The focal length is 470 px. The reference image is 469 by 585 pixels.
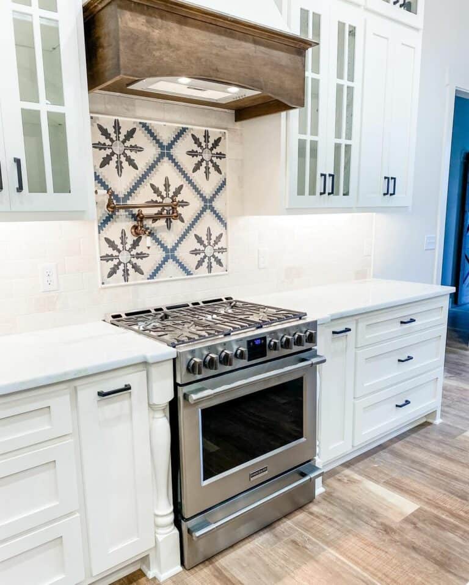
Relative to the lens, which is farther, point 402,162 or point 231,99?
point 402,162

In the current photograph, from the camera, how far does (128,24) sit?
1.71 meters

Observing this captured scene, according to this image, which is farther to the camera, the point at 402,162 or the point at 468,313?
the point at 468,313

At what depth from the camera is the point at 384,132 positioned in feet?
9.87

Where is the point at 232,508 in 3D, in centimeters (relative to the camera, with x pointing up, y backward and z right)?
(-95, -208, -1)

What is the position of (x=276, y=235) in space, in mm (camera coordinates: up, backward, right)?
(355, -2957, 265)

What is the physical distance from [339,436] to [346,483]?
0.25 m

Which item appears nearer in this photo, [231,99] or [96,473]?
[96,473]

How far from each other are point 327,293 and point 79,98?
1803 millimetres

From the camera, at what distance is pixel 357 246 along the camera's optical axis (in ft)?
11.3

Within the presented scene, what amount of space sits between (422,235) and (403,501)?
234 cm

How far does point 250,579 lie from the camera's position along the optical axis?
1.93 meters

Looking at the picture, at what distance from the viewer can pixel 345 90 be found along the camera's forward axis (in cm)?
274

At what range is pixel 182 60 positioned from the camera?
186 cm

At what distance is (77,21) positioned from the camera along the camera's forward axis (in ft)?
5.86

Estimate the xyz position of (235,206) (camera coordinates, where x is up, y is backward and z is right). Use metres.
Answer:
(0.50, -2.75, 0.01)

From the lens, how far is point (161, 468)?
6.18 feet

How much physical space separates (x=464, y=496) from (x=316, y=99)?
2.25m

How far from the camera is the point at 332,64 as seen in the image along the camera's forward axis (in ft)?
8.63

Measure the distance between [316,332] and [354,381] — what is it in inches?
20.4

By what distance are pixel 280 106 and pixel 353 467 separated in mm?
2032

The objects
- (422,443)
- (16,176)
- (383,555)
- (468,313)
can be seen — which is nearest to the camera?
(16,176)

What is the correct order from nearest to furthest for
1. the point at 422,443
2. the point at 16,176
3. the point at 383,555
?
1. the point at 16,176
2. the point at 383,555
3. the point at 422,443
